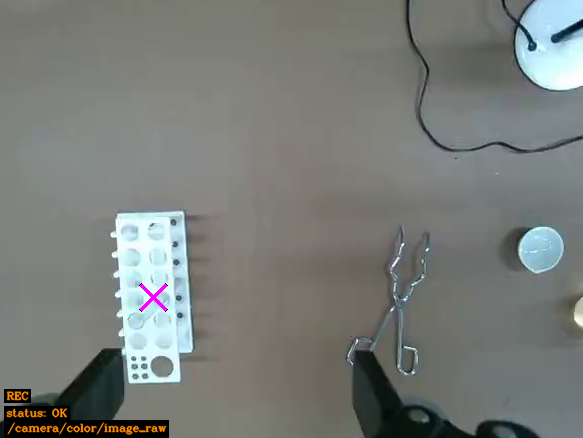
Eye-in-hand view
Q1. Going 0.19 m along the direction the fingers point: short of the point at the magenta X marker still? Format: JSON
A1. {"value": true}

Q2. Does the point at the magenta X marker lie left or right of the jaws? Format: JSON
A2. {"value": "left"}

